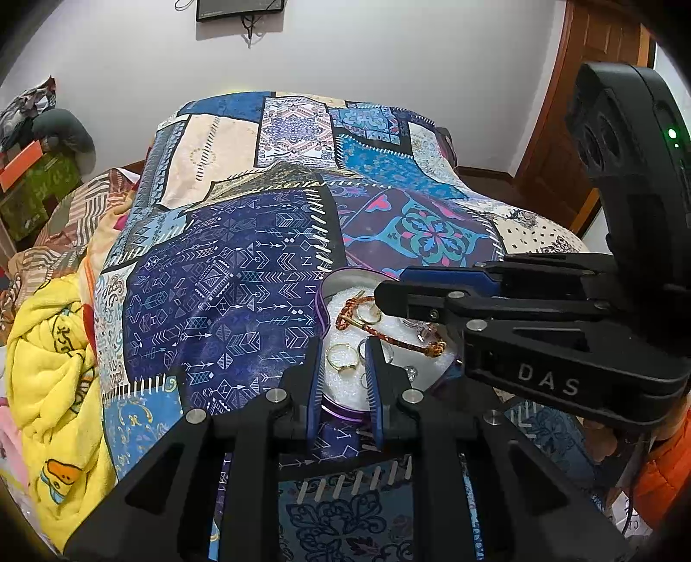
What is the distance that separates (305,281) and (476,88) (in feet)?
6.012

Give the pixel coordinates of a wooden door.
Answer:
(556, 137)

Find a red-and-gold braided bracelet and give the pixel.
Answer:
(389, 340)

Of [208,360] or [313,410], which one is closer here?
[313,410]

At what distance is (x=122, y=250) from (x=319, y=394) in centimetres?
30.2

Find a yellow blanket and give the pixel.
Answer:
[48, 381]

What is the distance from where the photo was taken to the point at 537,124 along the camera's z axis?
140.1cm

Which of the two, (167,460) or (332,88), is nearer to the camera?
(167,460)

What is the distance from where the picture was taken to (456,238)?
0.257m

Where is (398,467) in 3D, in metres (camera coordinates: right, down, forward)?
(0.029, 0.104, 0.118)

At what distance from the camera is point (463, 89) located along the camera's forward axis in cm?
124.3

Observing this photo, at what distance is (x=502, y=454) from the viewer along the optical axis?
1.88 inches

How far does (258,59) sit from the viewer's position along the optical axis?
0.891 meters

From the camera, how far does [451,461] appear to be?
1.96 inches

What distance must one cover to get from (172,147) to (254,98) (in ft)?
0.940

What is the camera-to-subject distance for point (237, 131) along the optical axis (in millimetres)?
478

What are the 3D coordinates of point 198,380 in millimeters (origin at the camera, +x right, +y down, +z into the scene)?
(-98, 67, 147)

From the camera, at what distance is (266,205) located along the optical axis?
0.781 feet

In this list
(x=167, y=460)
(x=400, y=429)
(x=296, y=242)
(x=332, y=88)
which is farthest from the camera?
(x=332, y=88)

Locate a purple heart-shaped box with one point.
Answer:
[322,309]

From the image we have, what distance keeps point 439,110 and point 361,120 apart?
1.116 metres

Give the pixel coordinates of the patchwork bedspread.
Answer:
(242, 277)
